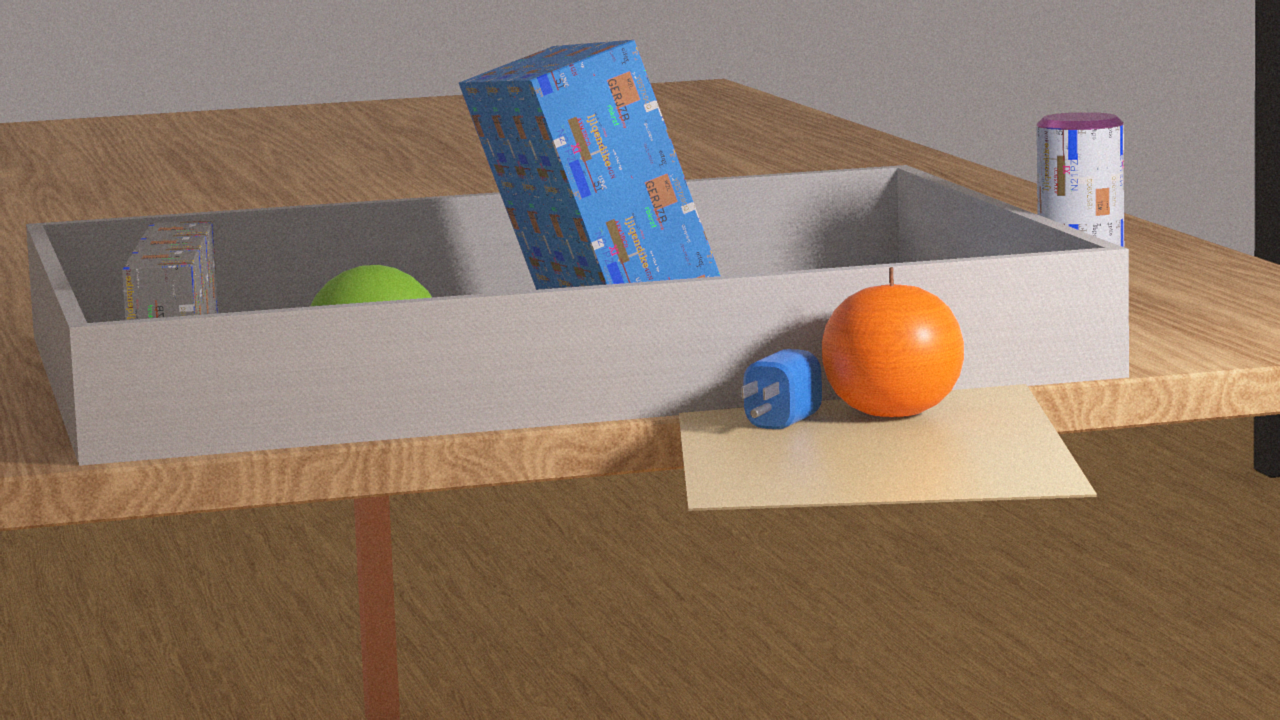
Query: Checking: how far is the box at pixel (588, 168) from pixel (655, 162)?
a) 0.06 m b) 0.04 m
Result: b
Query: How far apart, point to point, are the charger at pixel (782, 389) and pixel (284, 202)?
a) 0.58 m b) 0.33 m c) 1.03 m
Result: c
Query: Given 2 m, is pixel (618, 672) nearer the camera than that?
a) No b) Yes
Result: a
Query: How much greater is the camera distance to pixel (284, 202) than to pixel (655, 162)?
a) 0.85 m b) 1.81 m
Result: a
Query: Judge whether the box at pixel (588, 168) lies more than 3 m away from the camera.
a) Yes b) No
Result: b
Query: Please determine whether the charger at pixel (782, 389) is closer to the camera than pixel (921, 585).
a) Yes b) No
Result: a
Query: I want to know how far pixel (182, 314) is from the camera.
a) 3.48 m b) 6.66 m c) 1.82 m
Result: c
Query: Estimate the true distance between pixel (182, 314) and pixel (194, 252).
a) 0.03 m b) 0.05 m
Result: b
